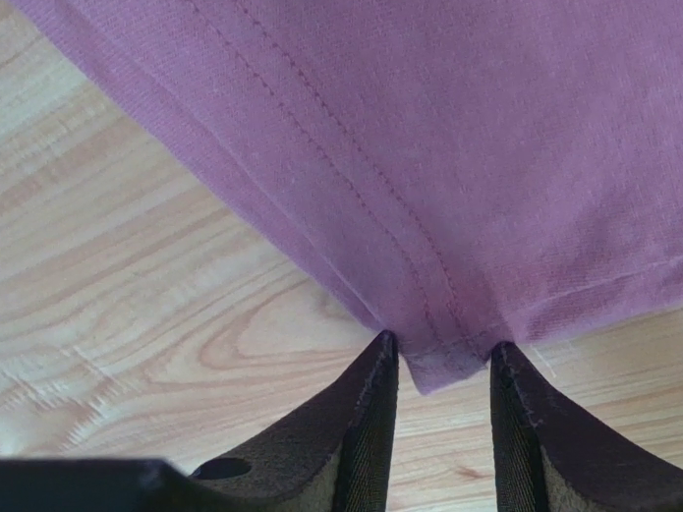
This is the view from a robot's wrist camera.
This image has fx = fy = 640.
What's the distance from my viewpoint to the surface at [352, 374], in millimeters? It's about 117 millimeters away.
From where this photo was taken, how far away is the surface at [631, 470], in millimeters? Roughly 70 millimeters from the viewpoint.
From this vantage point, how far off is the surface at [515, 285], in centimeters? Depth: 13.0 centimeters.
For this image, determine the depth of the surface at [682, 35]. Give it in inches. Roughly 3.5 inches.
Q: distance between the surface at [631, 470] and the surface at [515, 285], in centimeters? Roughly 6.3 centimeters.
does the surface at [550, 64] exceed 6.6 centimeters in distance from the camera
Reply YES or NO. YES.
